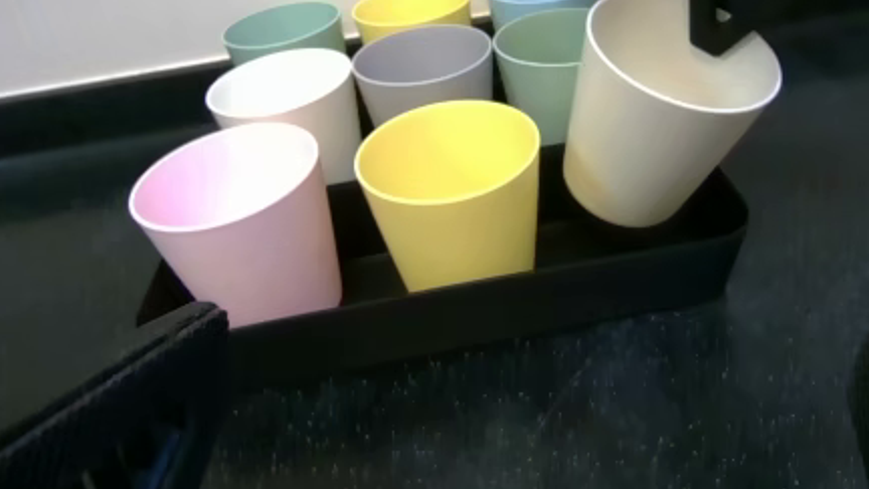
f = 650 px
[request] Could you tell me the width of the yellow cup at (x=447, y=161)?
[reply] 6.8 centimeters
